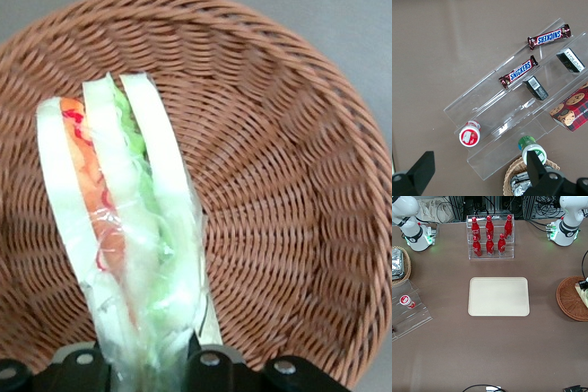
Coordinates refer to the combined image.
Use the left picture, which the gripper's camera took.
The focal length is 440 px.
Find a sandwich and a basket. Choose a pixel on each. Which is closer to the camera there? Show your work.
Sandwich: pixel (124, 220), depth ≈ 14.2 cm
Basket: pixel (297, 213), depth ≈ 29.3 cm
Comparison: 14.2 < 29.3
Closer: sandwich
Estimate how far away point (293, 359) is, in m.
0.115
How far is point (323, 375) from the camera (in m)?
0.110
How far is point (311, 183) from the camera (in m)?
0.292
